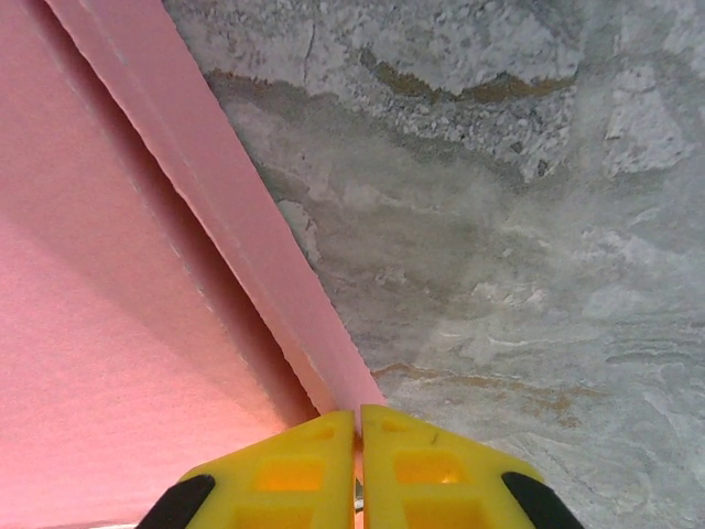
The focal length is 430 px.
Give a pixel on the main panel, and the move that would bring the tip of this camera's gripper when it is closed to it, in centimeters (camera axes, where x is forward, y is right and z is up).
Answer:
(99, 331), offset (3.7, -7.8, 1.5)

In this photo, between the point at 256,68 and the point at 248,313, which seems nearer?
the point at 256,68

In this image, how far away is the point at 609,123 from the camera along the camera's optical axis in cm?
8.1

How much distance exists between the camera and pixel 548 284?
98mm

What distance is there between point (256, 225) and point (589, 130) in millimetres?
74

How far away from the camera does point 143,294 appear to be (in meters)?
0.118

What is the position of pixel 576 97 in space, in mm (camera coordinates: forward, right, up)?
(80, 42, 31)

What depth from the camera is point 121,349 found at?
0.131m

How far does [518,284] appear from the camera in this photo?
100 mm

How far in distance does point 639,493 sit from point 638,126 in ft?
0.342

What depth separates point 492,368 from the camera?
0.367ft

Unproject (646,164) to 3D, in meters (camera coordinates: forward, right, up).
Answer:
(0.083, 0.057, 0.020)

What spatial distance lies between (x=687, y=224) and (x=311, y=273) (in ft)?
0.270

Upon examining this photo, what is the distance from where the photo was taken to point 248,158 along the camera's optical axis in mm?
99

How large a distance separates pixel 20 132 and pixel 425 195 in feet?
0.317

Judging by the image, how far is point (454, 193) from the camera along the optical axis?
0.093 metres

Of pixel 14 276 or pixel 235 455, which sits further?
pixel 14 276

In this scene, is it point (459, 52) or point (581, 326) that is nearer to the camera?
point (459, 52)
